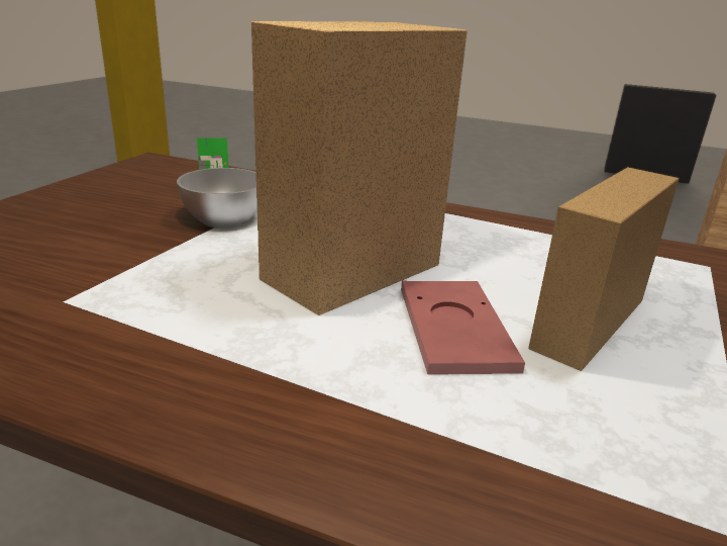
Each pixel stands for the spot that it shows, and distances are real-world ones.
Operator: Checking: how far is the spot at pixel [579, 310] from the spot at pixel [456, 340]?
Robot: 101 mm
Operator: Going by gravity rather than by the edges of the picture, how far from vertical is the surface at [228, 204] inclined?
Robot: 11°
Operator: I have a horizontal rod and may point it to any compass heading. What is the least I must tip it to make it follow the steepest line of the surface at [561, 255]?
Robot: 90°
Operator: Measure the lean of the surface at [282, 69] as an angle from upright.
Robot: 0°
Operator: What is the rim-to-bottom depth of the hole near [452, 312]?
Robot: 5 mm
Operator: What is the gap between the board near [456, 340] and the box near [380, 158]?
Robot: 13 mm
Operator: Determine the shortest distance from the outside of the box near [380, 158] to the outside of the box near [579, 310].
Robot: 150 mm
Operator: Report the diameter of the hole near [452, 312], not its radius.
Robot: 40 mm
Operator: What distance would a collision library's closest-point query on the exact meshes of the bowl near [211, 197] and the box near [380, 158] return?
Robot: 112 mm
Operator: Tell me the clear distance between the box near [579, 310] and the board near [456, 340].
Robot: 17 mm
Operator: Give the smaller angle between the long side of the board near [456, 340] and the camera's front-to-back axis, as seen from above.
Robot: 7°
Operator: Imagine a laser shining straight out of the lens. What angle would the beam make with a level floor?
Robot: 26°
